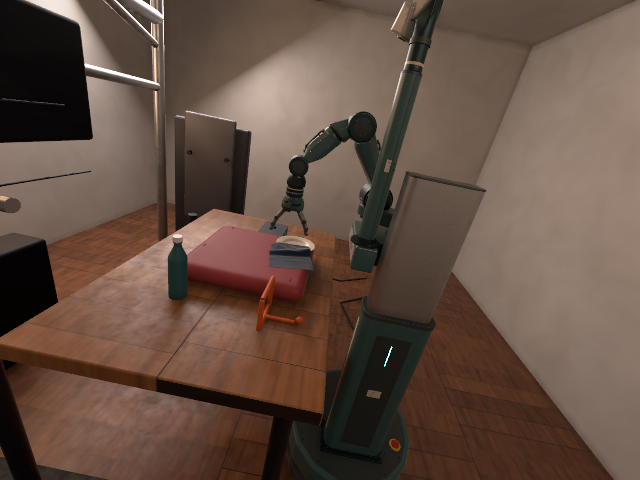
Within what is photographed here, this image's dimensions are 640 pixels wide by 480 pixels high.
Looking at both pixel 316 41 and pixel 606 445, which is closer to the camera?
pixel 606 445

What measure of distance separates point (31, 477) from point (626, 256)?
2.937 m

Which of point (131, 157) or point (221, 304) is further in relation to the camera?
point (131, 157)

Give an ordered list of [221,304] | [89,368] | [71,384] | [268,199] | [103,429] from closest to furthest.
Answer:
[89,368], [221,304], [103,429], [71,384], [268,199]

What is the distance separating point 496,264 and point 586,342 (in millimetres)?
1086

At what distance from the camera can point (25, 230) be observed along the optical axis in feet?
7.131

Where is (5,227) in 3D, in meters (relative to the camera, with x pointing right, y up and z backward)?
(-2.339, 0.093, -2.032)

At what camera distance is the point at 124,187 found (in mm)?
3120

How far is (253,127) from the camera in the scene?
3391 mm

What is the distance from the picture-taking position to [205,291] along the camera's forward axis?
38.01 inches

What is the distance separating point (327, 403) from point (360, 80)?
10.503 ft

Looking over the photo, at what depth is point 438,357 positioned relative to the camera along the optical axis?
6.656ft

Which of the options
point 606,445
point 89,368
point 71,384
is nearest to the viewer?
point 89,368

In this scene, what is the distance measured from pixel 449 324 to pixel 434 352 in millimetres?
488

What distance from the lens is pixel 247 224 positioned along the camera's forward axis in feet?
5.285

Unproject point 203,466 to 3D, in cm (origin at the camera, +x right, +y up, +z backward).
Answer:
(-48.9, -95.0, -114.6)

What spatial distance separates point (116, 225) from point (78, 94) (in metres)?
2.060

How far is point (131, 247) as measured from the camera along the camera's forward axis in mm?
2595

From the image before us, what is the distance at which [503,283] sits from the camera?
2568mm

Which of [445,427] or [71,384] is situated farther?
[445,427]

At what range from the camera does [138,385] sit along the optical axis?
65.2cm

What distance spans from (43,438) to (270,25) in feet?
12.209

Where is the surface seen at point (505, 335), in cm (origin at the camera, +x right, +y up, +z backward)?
(163.3, -84.1, -240.5)
